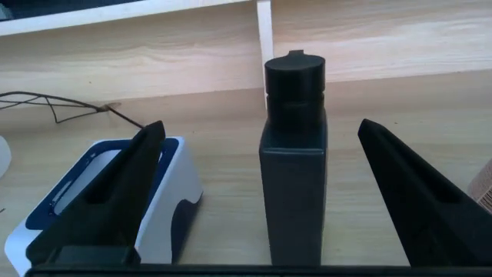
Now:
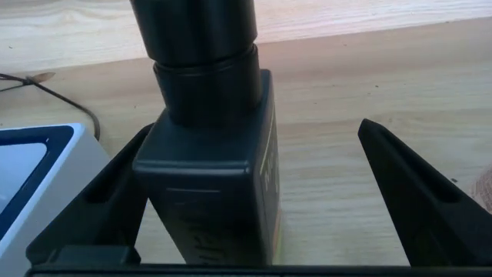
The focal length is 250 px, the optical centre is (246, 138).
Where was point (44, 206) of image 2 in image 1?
[168, 189]
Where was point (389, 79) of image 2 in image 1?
[407, 118]
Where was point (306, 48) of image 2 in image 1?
[334, 90]
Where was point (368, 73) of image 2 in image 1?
[389, 112]
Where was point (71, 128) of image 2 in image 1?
[177, 140]
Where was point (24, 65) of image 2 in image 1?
[96, 96]
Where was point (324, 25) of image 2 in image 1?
[349, 72]
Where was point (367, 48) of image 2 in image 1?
[387, 92]
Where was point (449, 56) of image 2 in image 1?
[460, 101]
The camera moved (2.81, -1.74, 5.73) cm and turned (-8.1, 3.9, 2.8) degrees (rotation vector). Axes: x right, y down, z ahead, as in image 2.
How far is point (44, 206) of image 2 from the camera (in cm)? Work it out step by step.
Same point in image 1: (168, 189)
Lens distortion: small
Without the rotation = (168, 189) rotated by (8.1, -3.9, -2.8) degrees = (152, 158)
Disparity in x = 152 - 44 = 108 px
Pixels from centre = 152 - 246 = -94 px
Depth = (focal length * move right - pixels from centre * move ahead) / disparity = (250 * 2.81 - (-94) * 5.73) / 108 = (702.5 - (-538.62)) / 108 = 1241.12 / 108 = 11.5 cm
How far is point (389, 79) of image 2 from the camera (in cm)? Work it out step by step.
Same point in image 1: (407, 118)
Lens distortion: small
Without the rotation = (407, 118) rotated by (8.1, -3.9, -2.8) degrees = (385, 76)
Disparity in x = 385 - 389 = -4 px, too small to triangulate
Depth: about 26.8 cm
